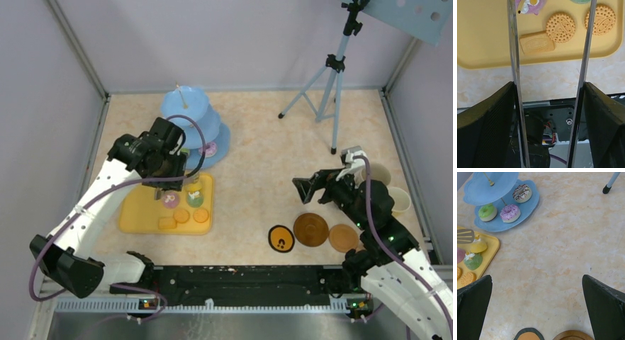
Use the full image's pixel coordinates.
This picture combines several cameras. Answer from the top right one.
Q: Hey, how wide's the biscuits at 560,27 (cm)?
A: 4.8 cm
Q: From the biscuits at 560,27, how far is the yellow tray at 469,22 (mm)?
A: 157 mm
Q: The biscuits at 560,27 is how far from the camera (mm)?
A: 306 mm
